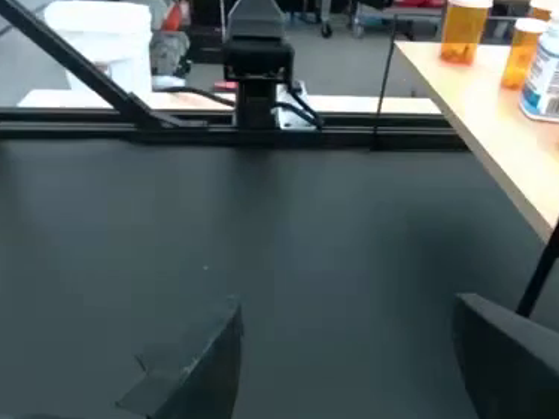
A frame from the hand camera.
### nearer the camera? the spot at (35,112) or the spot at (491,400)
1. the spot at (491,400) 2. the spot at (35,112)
1

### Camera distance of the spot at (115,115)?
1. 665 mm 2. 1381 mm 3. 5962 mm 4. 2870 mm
1

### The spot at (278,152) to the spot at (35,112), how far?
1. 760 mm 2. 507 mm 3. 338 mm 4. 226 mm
3

